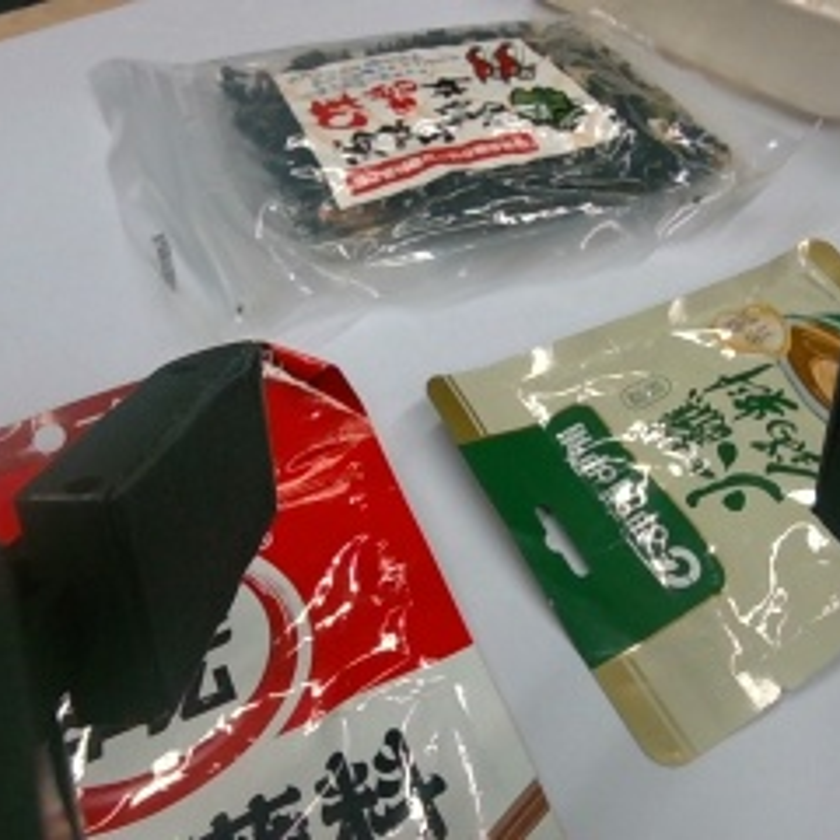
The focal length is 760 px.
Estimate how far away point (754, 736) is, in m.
0.19
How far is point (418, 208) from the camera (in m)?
0.28
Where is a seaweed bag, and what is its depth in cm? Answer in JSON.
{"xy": [638, 432], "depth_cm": 23.8}
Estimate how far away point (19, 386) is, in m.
0.24
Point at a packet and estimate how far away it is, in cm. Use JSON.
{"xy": [362, 166], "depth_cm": 29.5}
